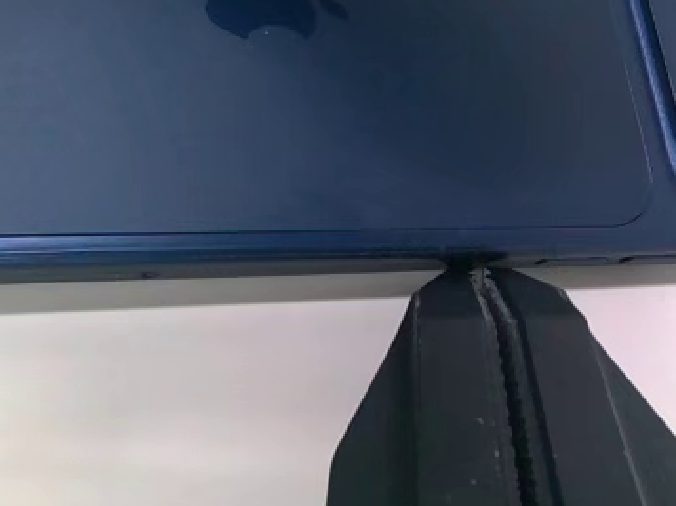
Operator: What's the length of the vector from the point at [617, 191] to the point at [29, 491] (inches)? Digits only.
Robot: 3.2
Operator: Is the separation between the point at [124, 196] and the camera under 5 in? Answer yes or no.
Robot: Yes.
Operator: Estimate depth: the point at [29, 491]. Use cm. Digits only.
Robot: 8.6
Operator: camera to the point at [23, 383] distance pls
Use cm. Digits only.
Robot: 8.7
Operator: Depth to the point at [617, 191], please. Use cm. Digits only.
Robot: 9.9
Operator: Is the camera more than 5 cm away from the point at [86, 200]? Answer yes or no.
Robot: Yes.
